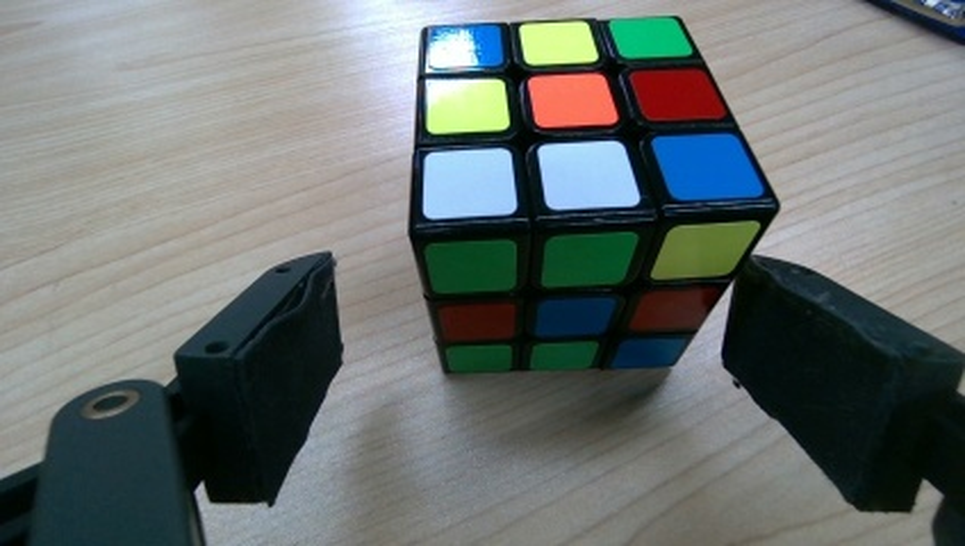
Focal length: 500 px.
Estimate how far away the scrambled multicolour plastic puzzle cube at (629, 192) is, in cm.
6.9
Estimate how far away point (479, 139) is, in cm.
7.3
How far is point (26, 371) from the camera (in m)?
0.13
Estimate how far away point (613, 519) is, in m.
0.10
